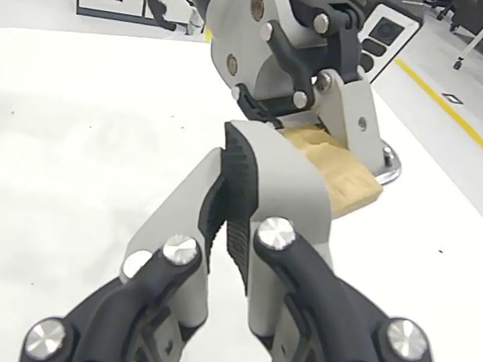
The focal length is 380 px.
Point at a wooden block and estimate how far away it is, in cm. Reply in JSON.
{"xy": [341, 182], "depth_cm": 14.5}
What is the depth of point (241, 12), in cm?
18.9
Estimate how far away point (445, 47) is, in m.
3.209
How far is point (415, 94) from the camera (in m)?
2.360
